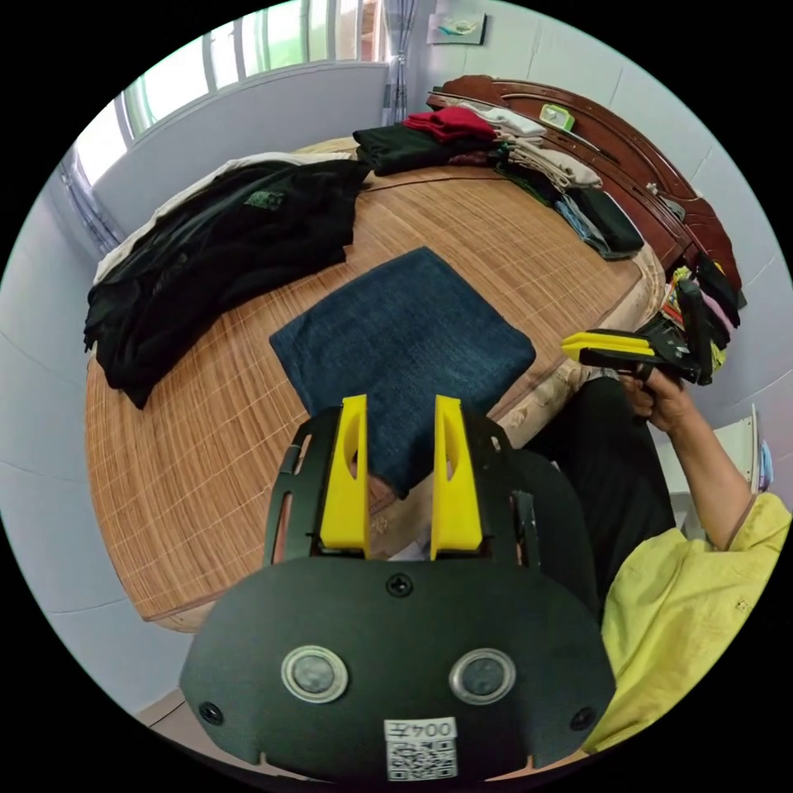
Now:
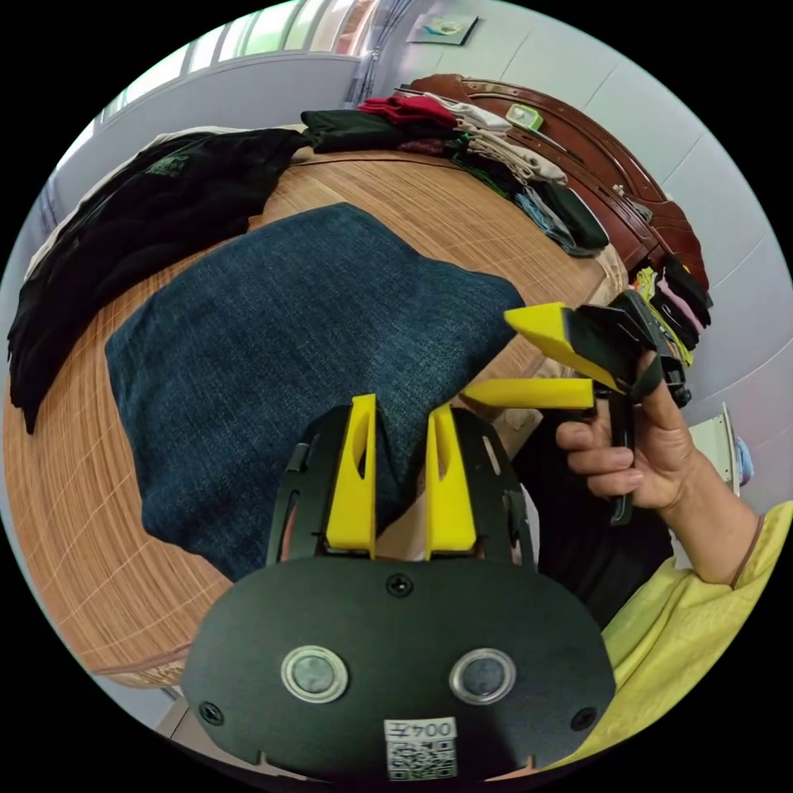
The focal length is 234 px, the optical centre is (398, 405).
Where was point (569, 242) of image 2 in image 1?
[604, 248]
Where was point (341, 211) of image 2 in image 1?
[424, 256]
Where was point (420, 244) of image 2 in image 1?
[475, 269]
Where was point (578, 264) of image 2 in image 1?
[613, 269]
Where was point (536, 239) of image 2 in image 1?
[573, 249]
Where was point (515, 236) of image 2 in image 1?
[553, 249]
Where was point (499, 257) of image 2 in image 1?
[537, 273]
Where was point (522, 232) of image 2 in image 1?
[560, 243]
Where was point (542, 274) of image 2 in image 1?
[574, 285]
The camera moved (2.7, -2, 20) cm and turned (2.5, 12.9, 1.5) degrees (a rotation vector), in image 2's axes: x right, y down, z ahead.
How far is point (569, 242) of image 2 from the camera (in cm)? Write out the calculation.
Match in image 1: (604, 248)
Lens distortion: too large to triangulate
Depth ~ 66.5 cm
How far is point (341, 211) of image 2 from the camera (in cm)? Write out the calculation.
Match in image 1: (424, 256)
Lens distortion: too large to triangulate
Depth ~ 27.6 cm
